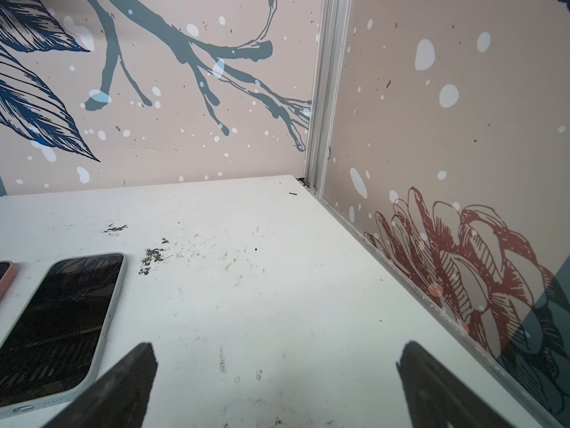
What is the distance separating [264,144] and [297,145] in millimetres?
78

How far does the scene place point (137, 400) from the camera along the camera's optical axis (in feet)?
0.271

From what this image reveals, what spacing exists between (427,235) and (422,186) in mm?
61

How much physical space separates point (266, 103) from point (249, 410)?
0.466m

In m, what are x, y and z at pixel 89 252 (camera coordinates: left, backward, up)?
(0.243, -0.304, -0.044)

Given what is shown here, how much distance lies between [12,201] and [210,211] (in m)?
0.312

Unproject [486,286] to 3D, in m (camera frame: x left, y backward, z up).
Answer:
(-0.219, -0.279, -0.074)

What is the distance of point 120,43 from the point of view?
1.257 feet

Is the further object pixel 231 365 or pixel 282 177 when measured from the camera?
pixel 282 177

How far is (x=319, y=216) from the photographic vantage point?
1.401 ft

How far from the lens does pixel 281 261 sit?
322 millimetres

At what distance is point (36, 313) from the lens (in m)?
0.218

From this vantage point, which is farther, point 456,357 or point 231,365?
point 456,357

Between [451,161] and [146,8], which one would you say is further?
[146,8]

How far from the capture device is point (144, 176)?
18.71 inches

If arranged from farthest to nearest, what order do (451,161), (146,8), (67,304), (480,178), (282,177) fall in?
(282,177)
(146,8)
(451,161)
(480,178)
(67,304)

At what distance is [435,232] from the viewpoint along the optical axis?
0.327m

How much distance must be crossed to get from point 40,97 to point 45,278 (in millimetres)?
295

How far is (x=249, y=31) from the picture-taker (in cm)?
43.6

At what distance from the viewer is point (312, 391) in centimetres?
19.8

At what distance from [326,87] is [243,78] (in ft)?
0.536

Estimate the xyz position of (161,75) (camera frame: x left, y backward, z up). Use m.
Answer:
(0.213, -0.419, 0.222)

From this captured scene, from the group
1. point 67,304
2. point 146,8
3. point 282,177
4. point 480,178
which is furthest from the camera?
point 282,177
